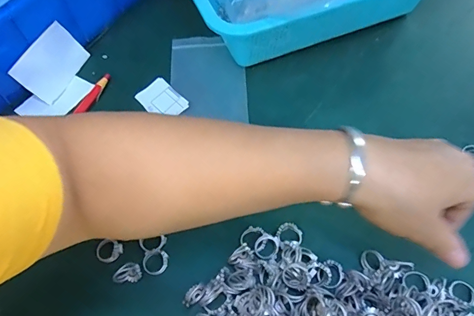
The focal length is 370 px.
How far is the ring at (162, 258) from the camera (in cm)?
31.0
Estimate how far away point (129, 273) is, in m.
0.296
